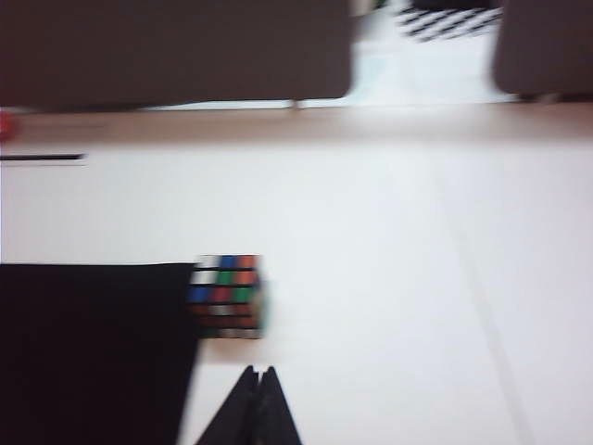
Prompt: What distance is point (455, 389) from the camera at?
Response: 13.9 in.

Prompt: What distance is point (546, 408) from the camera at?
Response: 13.2 in.

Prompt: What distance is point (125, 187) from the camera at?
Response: 23.2 in.

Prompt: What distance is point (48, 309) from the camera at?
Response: 17.5 in.

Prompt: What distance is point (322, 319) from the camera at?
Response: 16.3 in.

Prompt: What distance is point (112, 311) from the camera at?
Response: 17.2 in.

